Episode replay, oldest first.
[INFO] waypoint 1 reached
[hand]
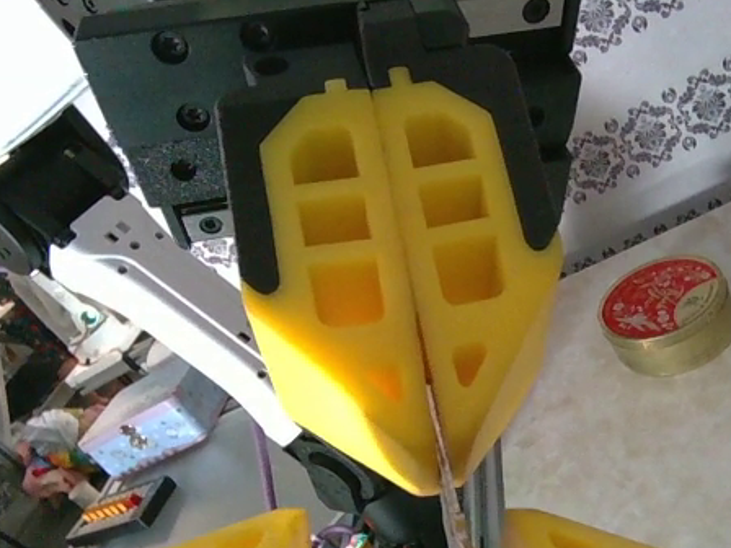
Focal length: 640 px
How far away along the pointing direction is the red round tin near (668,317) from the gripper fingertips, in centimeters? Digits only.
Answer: 35.1
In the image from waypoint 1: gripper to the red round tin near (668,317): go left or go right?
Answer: right
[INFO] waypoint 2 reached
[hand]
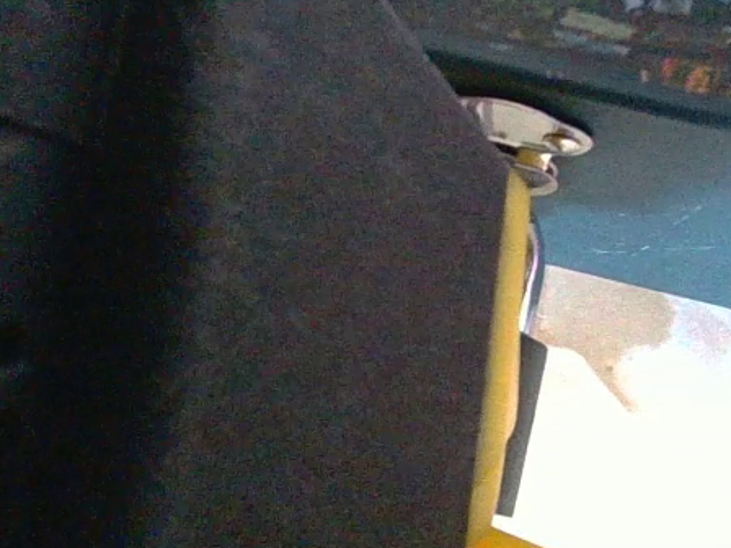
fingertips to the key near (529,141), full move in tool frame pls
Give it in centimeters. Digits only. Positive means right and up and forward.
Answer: (1.7, 5.4, 2.0)
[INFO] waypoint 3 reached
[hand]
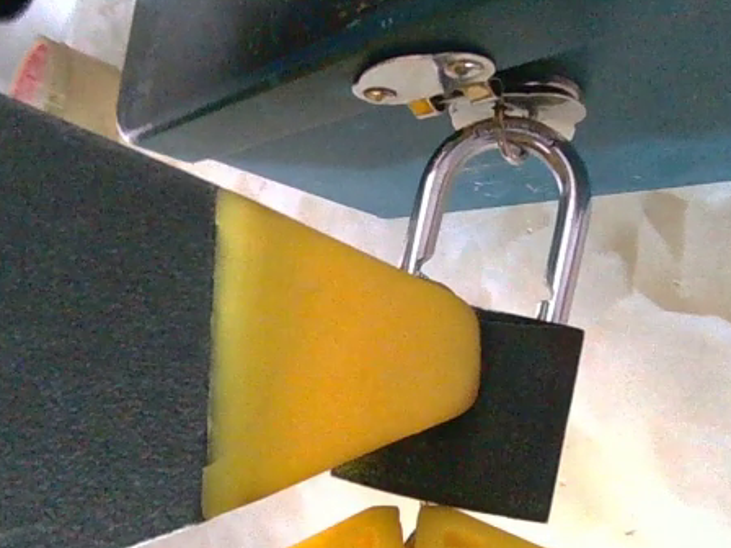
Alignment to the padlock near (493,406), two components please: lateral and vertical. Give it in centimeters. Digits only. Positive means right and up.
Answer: (1.2, 1.8)
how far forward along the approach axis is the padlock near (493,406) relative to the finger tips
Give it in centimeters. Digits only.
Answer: 0.7
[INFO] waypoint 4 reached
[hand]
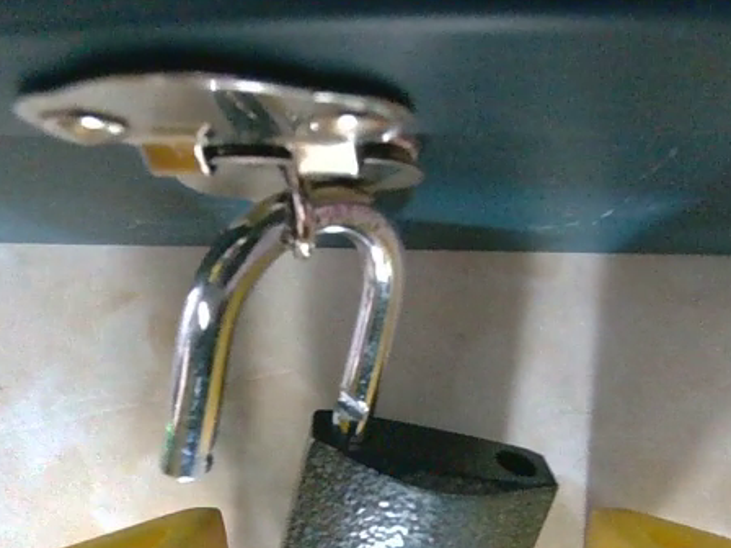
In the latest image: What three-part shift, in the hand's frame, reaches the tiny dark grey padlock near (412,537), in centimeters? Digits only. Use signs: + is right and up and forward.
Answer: (0.0, 1.4, -1.2)
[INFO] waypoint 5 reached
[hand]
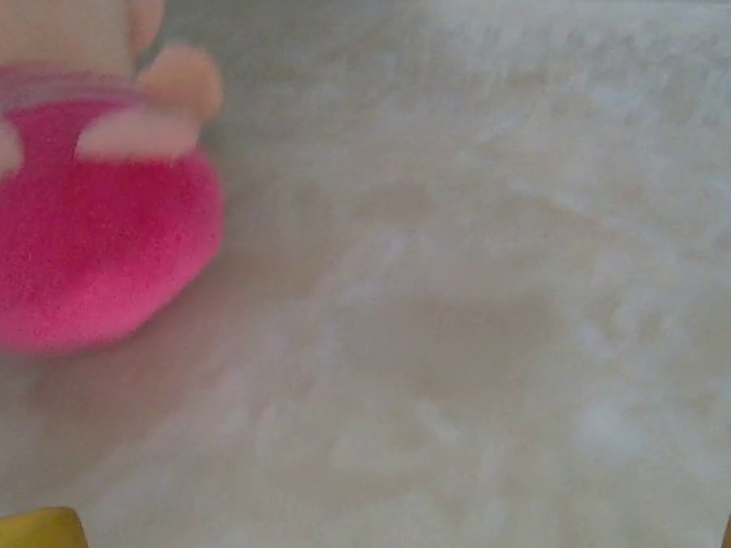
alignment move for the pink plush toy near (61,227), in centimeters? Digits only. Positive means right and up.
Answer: (-8.9, 1.7)
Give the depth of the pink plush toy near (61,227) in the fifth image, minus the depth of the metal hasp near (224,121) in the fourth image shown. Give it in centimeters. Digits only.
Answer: 11.6
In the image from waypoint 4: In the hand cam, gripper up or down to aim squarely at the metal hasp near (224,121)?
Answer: up
